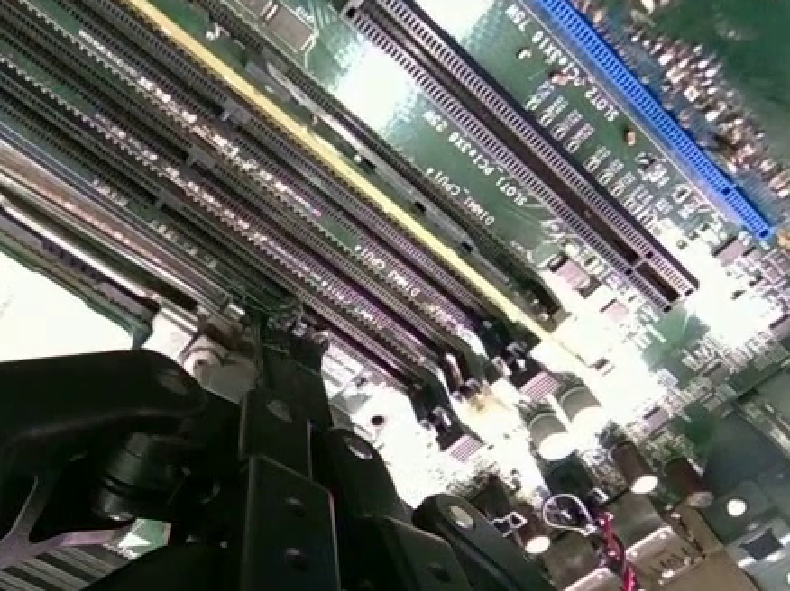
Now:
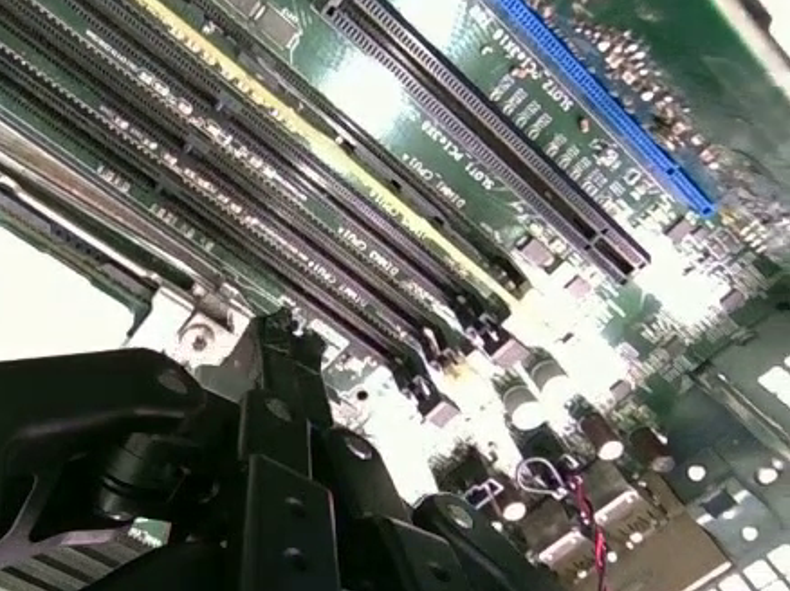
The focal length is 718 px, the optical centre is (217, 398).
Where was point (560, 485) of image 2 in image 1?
[588, 521]
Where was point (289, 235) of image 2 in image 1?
[301, 254]
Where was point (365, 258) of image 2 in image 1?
[383, 278]
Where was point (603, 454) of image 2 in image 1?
[636, 489]
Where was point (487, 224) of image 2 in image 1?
[519, 243]
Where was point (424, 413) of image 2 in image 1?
[444, 446]
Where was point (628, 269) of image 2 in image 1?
[674, 296]
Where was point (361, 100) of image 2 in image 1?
[382, 108]
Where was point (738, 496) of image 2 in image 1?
[784, 539]
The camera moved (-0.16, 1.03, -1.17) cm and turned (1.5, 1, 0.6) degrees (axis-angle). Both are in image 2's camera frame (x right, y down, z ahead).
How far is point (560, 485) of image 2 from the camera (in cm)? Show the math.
In image 1: (588, 521)
Lens distortion: small
With the camera's turn undone = (588, 521) rotated by (-1.5, -1, -0.6) degrees = (575, 535)
Shift in y = 535 − 485 = 50 px
Pixels from centre = 535 − 398 = 137 px
Depth = (focal length × move down − pixels from centre × move ahead) ÷ shift = (718 × 1.03 − 137 × (-1.17)) ÷ 50 = (739.54 − (-160.29)) ÷ 50 = 899.83 ÷ 50 = 18.0 cm
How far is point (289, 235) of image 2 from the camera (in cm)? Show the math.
In image 1: (301, 254)
Lens distortion: small
With the camera's turn undone = (301, 254) rotated by (-1.5, -1, -0.6) degrees = (287, 273)
Shift in y = 273 − 235 = 38 px
Pixels from centre = 273 − 398 = -125 px
Depth = (focal length × move down − pixels from centre × move ahead) ÷ shift = (718 × 1.03 − (-125) × (-1.17)) ÷ 38 = (739.54 − 146.25) ÷ 38 = 593.29 ÷ 38 = 15.6 cm
